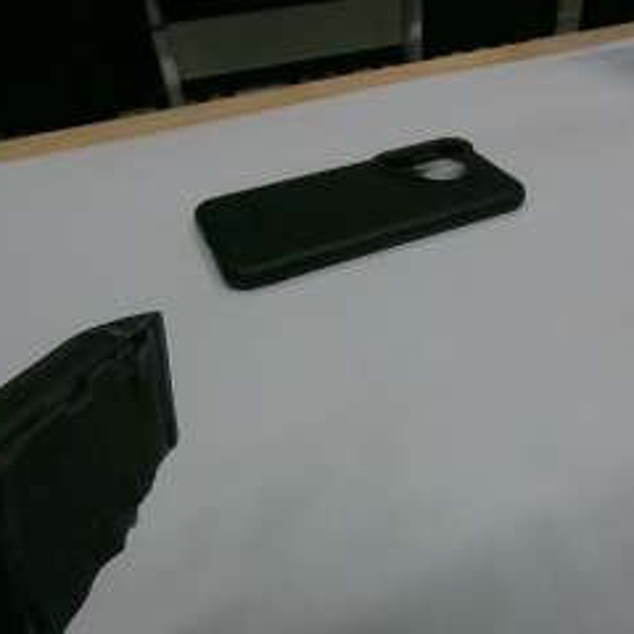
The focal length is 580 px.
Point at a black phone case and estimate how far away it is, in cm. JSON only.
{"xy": [294, 225], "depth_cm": 28.1}
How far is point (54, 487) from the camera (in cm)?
6.3
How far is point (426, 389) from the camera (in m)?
0.212
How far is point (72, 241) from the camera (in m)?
0.291
